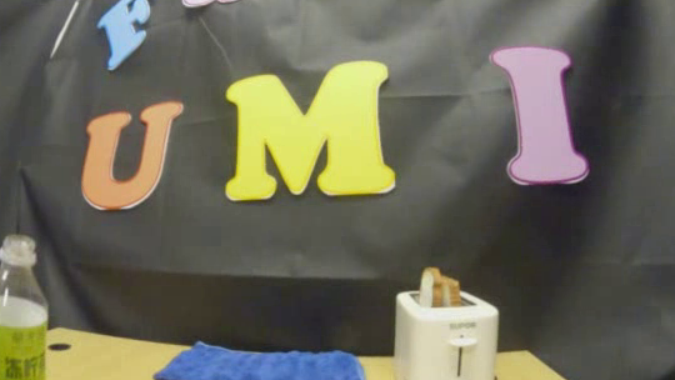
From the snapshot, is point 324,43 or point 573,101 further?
point 324,43

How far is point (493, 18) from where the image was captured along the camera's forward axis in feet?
2.431

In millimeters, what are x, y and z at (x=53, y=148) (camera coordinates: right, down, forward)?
(-857, -182, 988)

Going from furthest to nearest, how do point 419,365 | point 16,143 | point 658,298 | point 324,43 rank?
point 16,143, point 324,43, point 658,298, point 419,365

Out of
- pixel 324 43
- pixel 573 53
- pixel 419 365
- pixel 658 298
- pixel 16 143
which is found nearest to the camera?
pixel 419 365

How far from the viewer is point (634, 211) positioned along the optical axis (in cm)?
59.2

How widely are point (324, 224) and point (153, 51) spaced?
2.511 feet

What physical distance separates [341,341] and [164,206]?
52.5 cm

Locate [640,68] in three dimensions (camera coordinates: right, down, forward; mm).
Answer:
(618, -317, 609)

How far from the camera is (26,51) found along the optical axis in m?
1.009

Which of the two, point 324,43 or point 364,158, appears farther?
point 324,43

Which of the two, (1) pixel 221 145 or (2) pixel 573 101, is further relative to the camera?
(1) pixel 221 145

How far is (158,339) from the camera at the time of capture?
0.802 metres

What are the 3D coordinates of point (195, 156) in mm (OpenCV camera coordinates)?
(-322, -93, 874)

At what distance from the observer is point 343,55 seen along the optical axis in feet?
2.740

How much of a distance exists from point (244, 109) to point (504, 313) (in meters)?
0.729

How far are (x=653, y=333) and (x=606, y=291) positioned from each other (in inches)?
5.77

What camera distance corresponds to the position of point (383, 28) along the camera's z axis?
2.703 ft

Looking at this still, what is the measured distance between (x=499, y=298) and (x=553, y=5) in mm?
716

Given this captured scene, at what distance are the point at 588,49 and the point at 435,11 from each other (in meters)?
0.340

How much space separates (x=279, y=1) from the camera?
3.014ft

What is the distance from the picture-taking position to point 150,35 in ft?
3.333

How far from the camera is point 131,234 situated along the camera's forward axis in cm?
86.3
